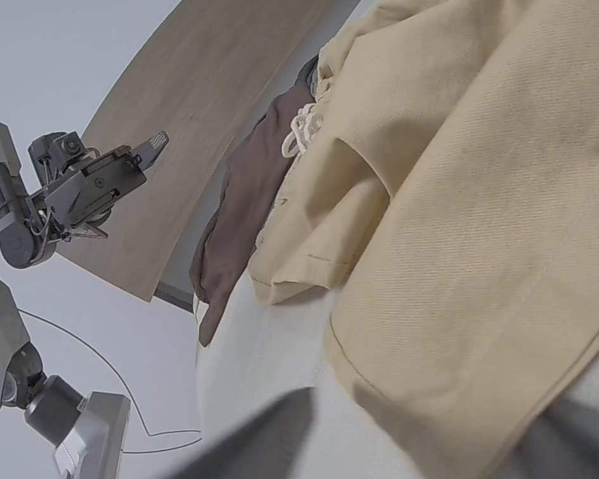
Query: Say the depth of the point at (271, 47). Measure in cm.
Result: 97.6 centimeters
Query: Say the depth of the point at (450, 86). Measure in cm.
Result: 9.9 centimeters
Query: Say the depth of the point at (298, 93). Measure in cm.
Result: 51.3 centimeters
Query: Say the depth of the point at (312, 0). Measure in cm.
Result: 98.8 centimeters
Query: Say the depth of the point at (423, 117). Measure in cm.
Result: 10.7 centimeters
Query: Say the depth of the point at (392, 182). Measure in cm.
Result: 13.0 centimeters
